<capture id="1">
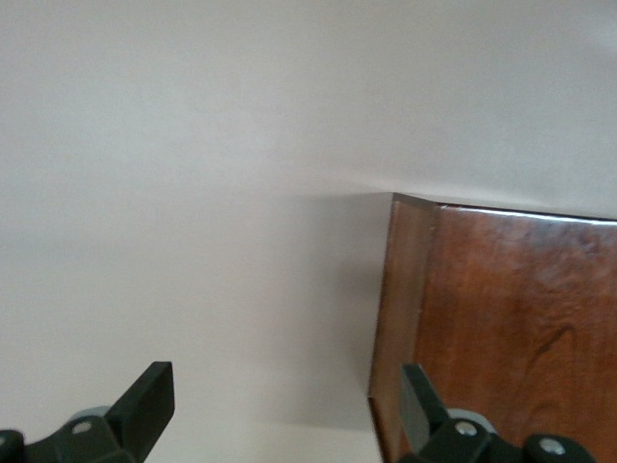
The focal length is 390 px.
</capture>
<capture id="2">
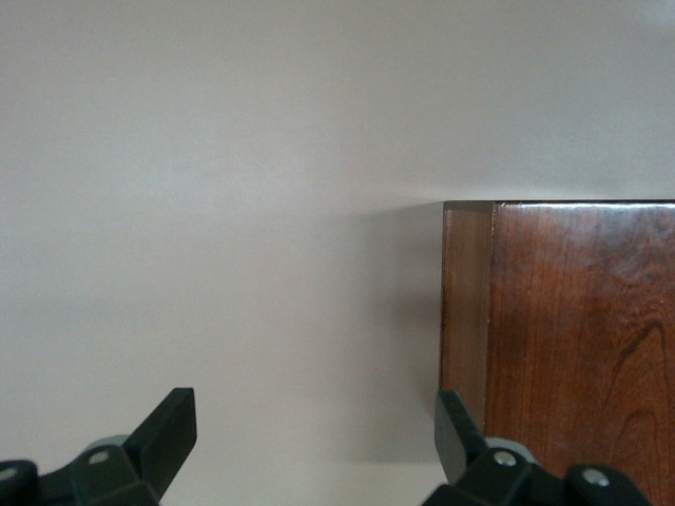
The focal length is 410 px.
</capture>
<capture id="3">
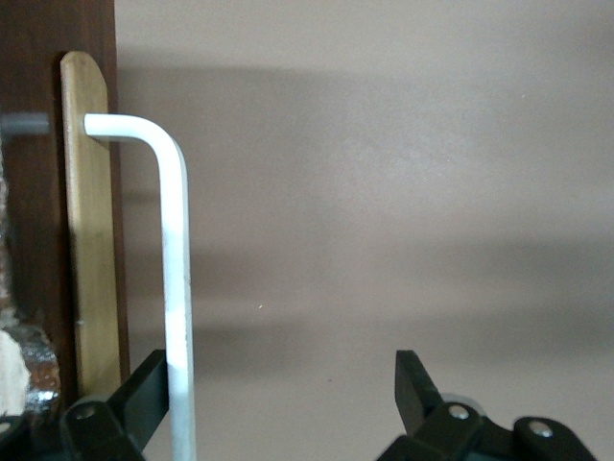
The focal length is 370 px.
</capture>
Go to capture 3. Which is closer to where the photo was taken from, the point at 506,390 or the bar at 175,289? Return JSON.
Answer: {"value": "bar at 175,289"}
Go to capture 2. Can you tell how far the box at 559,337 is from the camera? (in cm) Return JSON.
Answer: {"value_cm": 39}
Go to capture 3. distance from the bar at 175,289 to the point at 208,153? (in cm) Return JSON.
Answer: {"value_cm": 16}
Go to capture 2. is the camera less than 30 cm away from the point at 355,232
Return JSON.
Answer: {"value": false}
